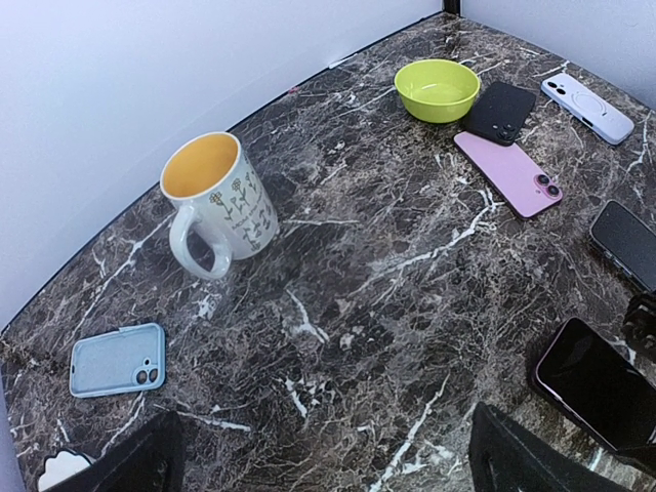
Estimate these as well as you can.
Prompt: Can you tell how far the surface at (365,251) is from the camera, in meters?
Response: 0.362 meters.

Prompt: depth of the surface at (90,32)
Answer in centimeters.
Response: 32.7 centimeters.

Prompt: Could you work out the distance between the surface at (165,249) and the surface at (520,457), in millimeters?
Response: 443 millimeters.

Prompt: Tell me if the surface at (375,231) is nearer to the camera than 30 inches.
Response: Yes.

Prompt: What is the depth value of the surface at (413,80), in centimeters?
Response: 44.5 centimeters.

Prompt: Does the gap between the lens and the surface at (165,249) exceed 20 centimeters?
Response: Yes.

